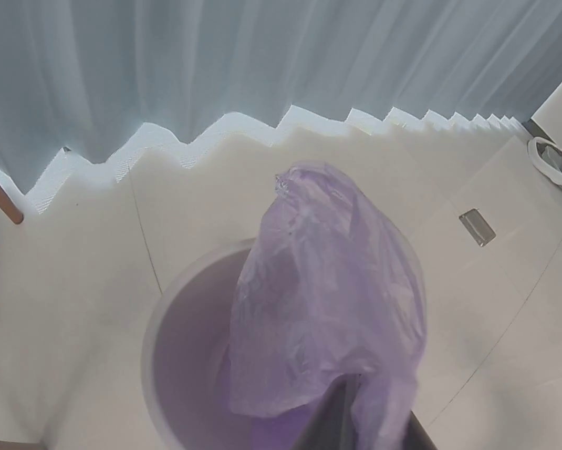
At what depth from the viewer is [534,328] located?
0.507 metres

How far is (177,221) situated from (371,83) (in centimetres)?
64.5

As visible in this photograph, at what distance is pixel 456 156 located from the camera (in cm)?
88.8

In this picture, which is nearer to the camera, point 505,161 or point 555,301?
point 555,301

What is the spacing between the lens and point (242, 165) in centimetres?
65.2

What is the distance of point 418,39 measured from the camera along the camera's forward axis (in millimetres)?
614

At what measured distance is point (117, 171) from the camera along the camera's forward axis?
58.2cm

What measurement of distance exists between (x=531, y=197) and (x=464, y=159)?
415 mm

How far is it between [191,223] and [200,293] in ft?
1.016

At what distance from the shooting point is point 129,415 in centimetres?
34.2

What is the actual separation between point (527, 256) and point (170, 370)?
3.328 ft

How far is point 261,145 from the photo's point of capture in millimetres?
703

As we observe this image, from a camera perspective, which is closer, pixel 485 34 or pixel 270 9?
pixel 270 9

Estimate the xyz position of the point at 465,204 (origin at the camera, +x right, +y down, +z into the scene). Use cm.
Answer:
(58.3, -7.2, 73.8)

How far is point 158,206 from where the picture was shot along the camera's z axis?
552mm

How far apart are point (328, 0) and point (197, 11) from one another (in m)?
0.280

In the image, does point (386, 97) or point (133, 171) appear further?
point (386, 97)

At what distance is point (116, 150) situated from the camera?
56.4 cm

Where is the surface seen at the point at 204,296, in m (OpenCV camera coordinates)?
(-0.076, 0.068, 0.264)

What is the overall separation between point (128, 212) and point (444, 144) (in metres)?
1.052

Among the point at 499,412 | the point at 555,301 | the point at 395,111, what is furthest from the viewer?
the point at 395,111

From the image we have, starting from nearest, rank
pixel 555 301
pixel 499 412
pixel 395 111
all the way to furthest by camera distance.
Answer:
pixel 499 412, pixel 555 301, pixel 395 111

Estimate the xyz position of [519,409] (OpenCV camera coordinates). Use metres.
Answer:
(0.516, 0.435, 0.380)
